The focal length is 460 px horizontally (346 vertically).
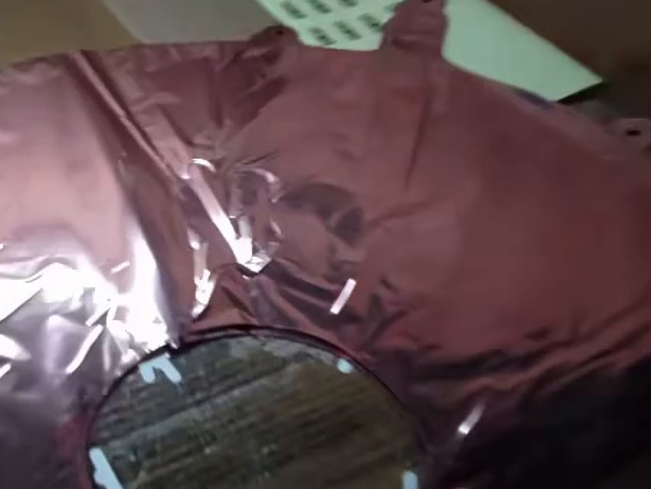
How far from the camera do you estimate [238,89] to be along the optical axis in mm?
344

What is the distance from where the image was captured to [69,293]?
21.6cm

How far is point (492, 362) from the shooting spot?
11.48 inches

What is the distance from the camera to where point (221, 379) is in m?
0.231

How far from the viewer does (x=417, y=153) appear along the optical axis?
0.361 m

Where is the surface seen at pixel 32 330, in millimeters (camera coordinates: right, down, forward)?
(-147, 58, 198)

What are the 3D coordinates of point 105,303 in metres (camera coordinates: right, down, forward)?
(-0.114, 0.041, 0.220)

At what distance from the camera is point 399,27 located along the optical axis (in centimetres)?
43.1

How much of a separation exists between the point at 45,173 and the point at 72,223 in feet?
0.159

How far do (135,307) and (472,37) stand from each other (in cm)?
39.0

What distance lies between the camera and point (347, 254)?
0.298m

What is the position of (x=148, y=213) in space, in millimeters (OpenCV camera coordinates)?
(-102, -26, 256)

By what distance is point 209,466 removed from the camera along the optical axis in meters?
0.206

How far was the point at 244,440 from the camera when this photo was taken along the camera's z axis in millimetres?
221
